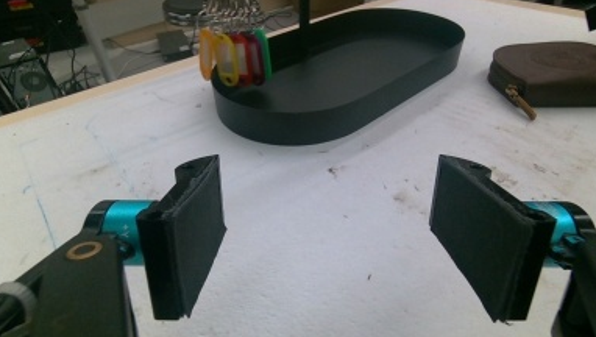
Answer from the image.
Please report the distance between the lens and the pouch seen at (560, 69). About 29.4cm
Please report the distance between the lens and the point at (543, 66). About 30.0cm
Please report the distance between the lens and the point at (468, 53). About 39.5cm
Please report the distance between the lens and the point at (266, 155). About 25.6cm
